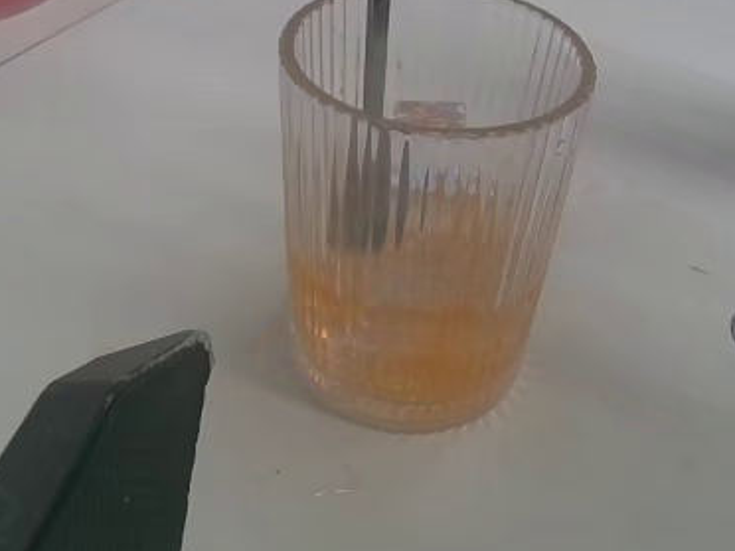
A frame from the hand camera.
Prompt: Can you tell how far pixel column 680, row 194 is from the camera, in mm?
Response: Approximately 275 millimetres.

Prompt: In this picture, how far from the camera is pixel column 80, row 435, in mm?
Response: Roughly 69 millimetres from the viewpoint.

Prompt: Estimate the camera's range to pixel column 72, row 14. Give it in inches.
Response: Estimated at 14.3 inches.

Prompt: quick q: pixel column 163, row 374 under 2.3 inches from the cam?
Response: no

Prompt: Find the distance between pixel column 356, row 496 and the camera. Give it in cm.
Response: Roughly 18.7 centimetres.

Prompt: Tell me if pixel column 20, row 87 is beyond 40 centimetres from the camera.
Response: no

